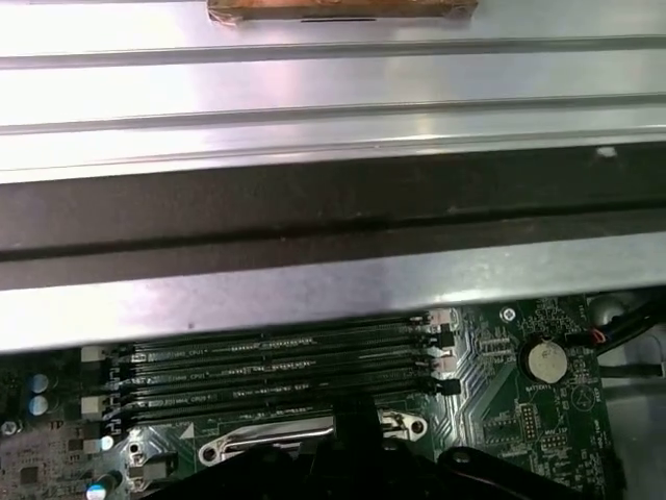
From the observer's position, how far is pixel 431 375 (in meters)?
0.190

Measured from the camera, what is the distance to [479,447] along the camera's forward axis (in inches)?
7.55

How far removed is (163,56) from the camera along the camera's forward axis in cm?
22.7

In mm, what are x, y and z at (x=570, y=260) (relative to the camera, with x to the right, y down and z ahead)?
(30, 1, 51)

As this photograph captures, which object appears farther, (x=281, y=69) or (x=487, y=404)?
(x=281, y=69)

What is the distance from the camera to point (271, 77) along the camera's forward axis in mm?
232

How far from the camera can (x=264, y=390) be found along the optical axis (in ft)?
0.608

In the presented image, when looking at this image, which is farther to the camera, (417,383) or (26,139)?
(26,139)

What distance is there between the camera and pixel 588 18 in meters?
0.254

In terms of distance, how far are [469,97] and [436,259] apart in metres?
0.223

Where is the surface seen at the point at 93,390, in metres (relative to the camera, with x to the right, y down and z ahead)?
(-0.096, 0.055, 0.165)

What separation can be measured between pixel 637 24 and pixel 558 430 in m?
0.250

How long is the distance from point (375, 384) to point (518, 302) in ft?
0.271

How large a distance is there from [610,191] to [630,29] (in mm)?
286

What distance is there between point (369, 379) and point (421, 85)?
0.166 m

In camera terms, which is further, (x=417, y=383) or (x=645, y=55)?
(x=645, y=55)

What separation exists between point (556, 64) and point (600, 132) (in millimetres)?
50

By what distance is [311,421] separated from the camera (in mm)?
184

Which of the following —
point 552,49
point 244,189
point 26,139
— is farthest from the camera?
point 552,49

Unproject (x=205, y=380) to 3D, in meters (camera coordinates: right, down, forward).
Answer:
(-0.056, 0.056, 0.184)

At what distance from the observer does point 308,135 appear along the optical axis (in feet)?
0.750

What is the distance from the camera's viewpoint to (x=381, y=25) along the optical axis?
24.2cm

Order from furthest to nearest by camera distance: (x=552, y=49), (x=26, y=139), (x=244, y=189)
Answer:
1. (x=552, y=49)
2. (x=26, y=139)
3. (x=244, y=189)
